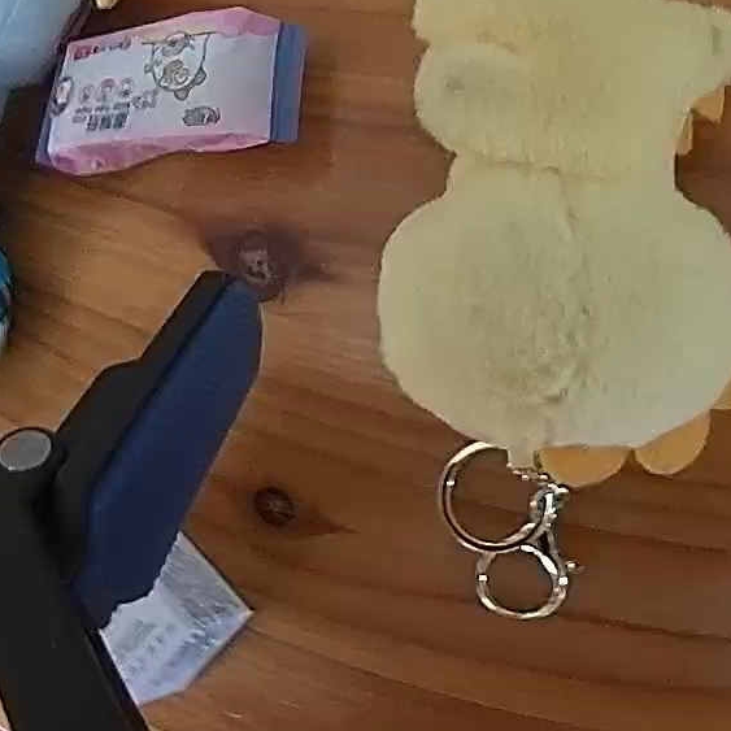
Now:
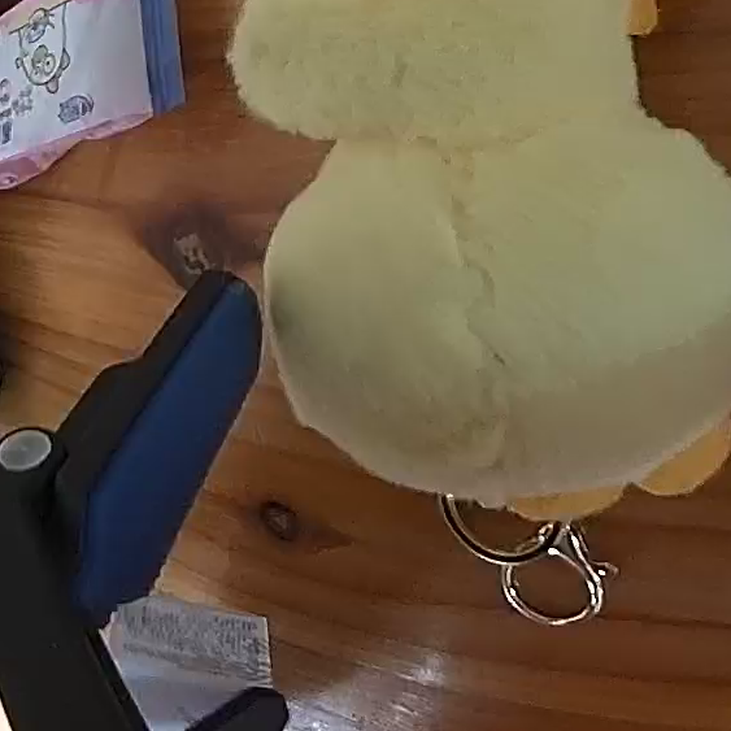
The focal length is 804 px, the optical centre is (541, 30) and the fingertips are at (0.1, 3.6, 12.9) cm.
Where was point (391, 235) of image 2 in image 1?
[523, 221]
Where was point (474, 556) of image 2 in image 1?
[458, 545]
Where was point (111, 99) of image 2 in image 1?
[236, 118]
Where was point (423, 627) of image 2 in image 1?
[390, 617]
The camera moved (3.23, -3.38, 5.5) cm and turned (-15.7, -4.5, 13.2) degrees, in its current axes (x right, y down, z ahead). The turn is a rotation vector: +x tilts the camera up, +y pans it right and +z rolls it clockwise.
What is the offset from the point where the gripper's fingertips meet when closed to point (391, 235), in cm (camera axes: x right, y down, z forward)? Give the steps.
In image 1: (523, 221)
Lens distortion: small
Without the rotation = (523, 221) rotated by (15.7, 4.5, -13.2) degrees = (604, -9)
Parallax in y = -9 - 235 = -244 px
Pixels from centre = -9 - 30 = -39 px
Depth = (focal length × move down - pixels from centre × move ahead) / parallax = (804 × (-3.38) - (-39) × 5.5) / (-244) = (-2717.52 - (-214.5)) / (-244) = -2503.02 / (-244) = 10.3 cm
Right of the camera = (x - centre x) × depth / focal length = (391 - 541) × 10.3 / 804 = -1.9 cm
Down from the camera = (y - centre y) × depth / focal length = (235 - 30) × 10.3 / 804 = 2.6 cm
Offset = (right, down, depth) - fingertips = (-1.9, 2.6, 10.3) - (0.1, 3.6, 12.9) = (-2.0, -1.0, -2.6) cm
Between the fingers? maybe
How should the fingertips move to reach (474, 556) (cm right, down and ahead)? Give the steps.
In image 1: (458, 545)
Lens distortion: large, but it mostly cancels out here
Without the rotation = (458, 545) rotated by (15.7, 4.5, -13.2) degrees = (609, 274)
Parallax in y = 274 - 556 = -282 px
Pixels from centre = 274 - 30 = 244 px
Depth = (focal length × move down - pixels from centre × move ahead) / parallax = (804 × (-3.38) - 244 × 5.5) / (-282) = (-2717.52 - 1342) / (-282) = -4059.52 / (-282) = 14.4 cm
Right of the camera ≈ -1.4 cm
Down from the camera ≈ 11.2 cm
Offset = (right, down, depth) - fingertips = (-1.4, 11.2, 14.4) - (0.1, 3.6, 12.9) = (-1.5, 7.6, 1.5) cm
Between the fingers? no
